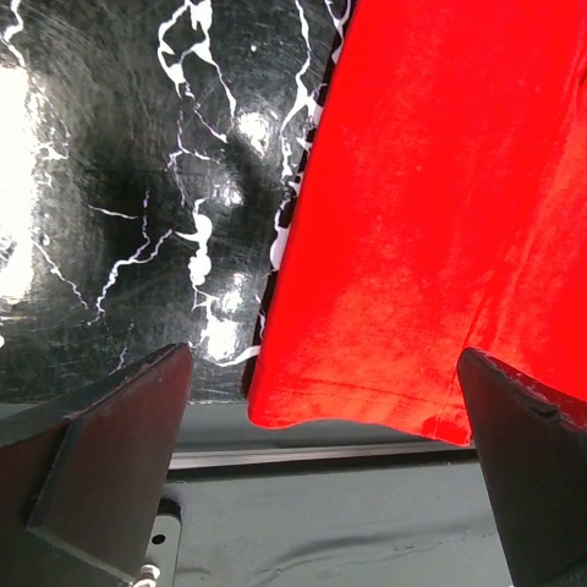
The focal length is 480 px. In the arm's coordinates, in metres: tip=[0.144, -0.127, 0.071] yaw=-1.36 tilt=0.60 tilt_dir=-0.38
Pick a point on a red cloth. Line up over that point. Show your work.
Red cloth: pixel (513, 168)
Where the gripper would land: (277, 296)
Offset right in the picture ≈ 0.114 m
Offset up in the picture ≈ 0.049 m
Picture right, in the arm's axes = (cos(yaw), sin(yaw)) = (cos(-1.36), sin(-1.36)) = (0.209, -0.978)
Picture up, in the arm's axes = (-sin(yaw), cos(yaw)) = (0.978, 0.209)
Move = offset right * picture right + offset up * picture up = 0.114 * (0.209, -0.978) + 0.049 * (0.978, 0.209) = (0.072, -0.101) m
Goal = tip + move = (0.144, -0.127) + (0.072, -0.101) = (0.216, -0.228) m
Length of the move = sqrt(0.072^2 + (-0.101)^2) = 0.124 m
Lined up before moving (within 0.02 m)? 0.124 >= 0.02, so no
